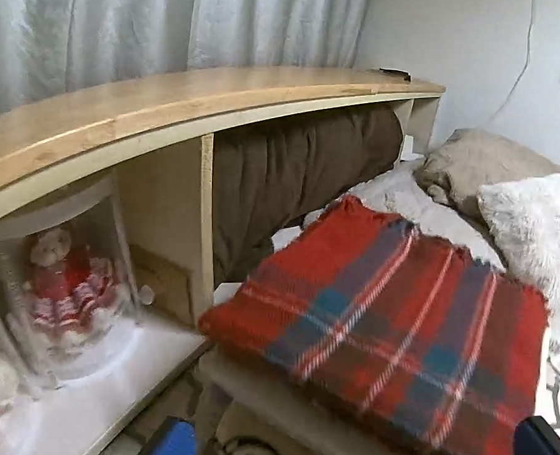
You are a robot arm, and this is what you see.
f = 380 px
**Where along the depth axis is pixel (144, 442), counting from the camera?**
34.5 cm

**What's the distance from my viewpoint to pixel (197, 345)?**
44.5 cm

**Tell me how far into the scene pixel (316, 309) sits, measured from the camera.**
26.1 cm

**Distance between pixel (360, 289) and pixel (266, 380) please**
9.9 cm

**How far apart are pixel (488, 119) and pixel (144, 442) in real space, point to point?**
121.8 cm

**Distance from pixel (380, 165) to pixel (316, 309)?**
64.3 cm

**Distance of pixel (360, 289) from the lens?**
28.4 cm

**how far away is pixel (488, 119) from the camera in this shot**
105.9 cm

